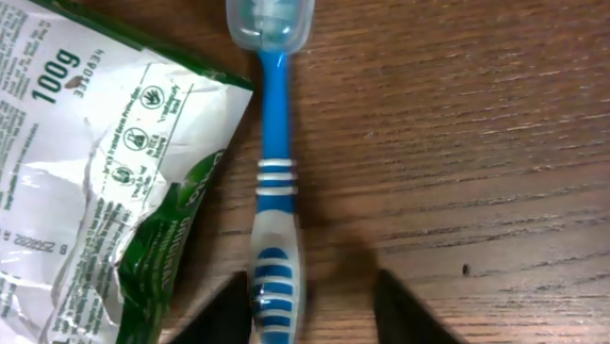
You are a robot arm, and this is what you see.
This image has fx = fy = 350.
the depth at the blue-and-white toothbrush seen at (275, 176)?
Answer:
around 8.8 cm
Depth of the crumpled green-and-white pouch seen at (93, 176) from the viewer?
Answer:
around 6.8 cm
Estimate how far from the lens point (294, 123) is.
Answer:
around 9.3 cm
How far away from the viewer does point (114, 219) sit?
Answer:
around 7.0 cm
